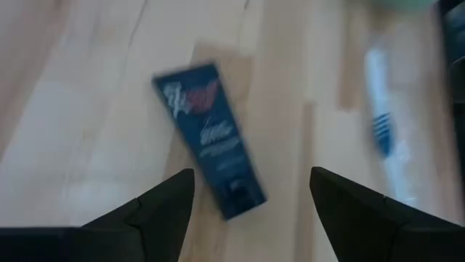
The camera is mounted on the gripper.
If this photo were flipped horizontally, left to right, would the light-blue toothbrush at 381,135 be on the left or right side of the dark navy flat tube at 211,140?
1: right
2: left
2

If the dark navy flat tube at 211,140 were spun around to face directly toward the light-blue toothbrush at 381,135, which side of the picture would it be facing, right or left?
1: right
2: left
1

